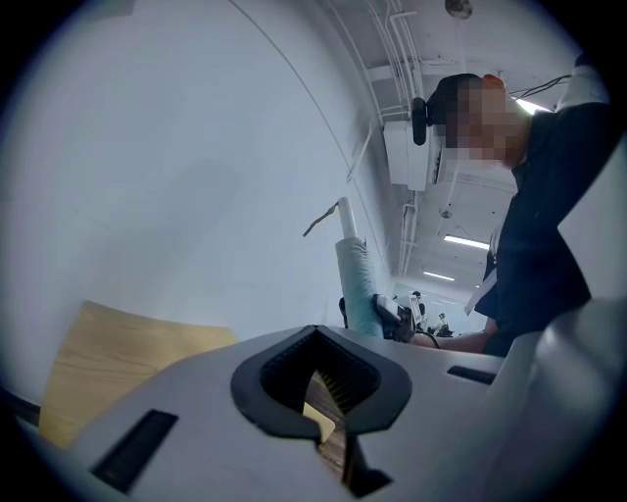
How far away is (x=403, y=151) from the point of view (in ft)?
4.44

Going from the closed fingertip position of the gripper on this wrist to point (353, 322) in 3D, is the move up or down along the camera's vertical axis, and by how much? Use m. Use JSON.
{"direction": "down", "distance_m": 0.077}

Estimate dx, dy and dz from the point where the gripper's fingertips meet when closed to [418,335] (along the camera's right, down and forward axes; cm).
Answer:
(22.8, 14.0, 16.0)

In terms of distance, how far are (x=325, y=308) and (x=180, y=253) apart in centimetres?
124.5

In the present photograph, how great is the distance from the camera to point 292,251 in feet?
2.83

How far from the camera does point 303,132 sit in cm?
70.5

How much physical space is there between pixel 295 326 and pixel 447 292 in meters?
6.50

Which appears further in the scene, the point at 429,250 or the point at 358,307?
the point at 429,250

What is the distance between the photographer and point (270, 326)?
0.84 m

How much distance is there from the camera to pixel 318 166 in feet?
2.87

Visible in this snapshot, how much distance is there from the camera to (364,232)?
1824 mm

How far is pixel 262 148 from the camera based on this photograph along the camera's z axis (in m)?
0.56

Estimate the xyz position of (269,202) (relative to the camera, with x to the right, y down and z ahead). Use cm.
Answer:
(-21.5, -23.0, 66.7)

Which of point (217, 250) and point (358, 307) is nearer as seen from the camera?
point (358, 307)

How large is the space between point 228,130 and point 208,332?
801mm

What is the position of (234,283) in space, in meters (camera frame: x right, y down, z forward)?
(-0.360, 0.147, 0.606)

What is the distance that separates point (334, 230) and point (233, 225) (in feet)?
2.67

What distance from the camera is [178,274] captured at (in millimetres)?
412

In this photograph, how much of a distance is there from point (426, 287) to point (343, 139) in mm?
6383

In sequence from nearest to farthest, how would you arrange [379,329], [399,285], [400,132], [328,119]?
[379,329]
[328,119]
[400,132]
[399,285]

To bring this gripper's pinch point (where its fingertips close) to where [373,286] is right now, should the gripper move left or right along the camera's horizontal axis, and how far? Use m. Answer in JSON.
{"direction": "right", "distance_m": 0.096}

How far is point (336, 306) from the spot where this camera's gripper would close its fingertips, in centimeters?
159.7

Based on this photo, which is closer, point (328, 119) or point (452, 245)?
point (328, 119)

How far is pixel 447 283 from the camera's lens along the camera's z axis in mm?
4691

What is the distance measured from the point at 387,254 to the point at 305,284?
10.330 feet

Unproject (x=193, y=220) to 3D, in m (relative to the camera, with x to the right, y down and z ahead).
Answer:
(-0.423, -0.107, 0.425)

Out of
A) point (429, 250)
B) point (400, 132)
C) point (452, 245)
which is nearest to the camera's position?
point (400, 132)
